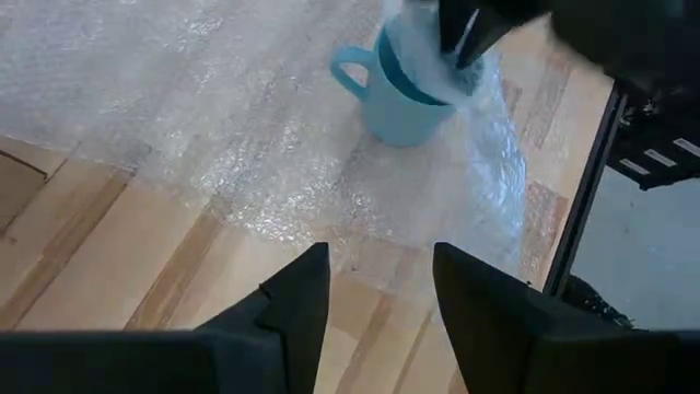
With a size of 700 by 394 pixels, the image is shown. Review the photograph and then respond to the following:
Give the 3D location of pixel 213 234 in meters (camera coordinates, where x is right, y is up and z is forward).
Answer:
(-0.122, -0.030, 0.312)

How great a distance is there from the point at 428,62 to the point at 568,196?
0.23 m

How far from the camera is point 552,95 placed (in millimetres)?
397

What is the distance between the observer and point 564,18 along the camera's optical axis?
157 mm

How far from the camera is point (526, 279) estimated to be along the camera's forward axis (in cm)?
34.1

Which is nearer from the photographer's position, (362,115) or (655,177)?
(362,115)

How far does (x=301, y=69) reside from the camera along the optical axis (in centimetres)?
36.2

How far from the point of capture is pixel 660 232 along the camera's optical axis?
1.28 m

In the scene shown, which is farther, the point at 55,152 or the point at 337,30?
the point at 337,30

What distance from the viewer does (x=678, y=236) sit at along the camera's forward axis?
1.28 meters

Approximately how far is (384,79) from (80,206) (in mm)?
279

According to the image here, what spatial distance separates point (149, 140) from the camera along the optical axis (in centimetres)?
32.4

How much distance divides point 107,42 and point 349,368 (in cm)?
38.1

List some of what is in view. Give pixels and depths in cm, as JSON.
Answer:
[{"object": "light blue mug", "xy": [399, 93], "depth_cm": 27.0}]

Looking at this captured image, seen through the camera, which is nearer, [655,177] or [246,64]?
[246,64]

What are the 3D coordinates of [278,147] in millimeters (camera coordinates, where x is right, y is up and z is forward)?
(-71, 51, 339)

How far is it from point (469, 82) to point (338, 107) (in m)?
0.14

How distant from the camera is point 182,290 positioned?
29.7 centimetres
